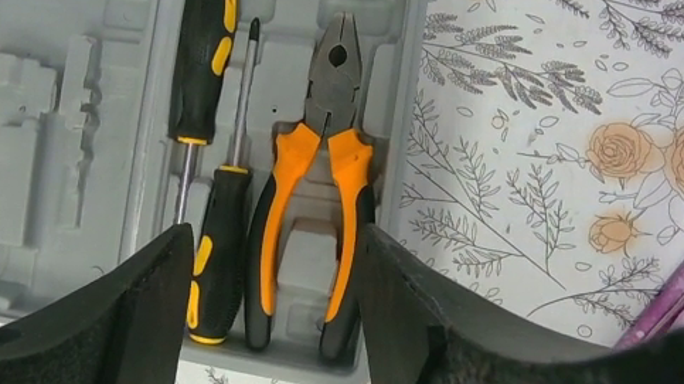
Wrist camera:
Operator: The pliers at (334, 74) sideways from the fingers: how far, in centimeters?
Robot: 2.8 cm right.
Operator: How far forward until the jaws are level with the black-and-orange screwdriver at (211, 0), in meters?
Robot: ~0.151 m.
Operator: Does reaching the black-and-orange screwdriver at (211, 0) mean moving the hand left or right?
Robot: Left.
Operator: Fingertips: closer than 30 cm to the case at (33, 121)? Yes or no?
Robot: Yes.
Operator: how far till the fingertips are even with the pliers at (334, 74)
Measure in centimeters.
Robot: ~11.9 cm.
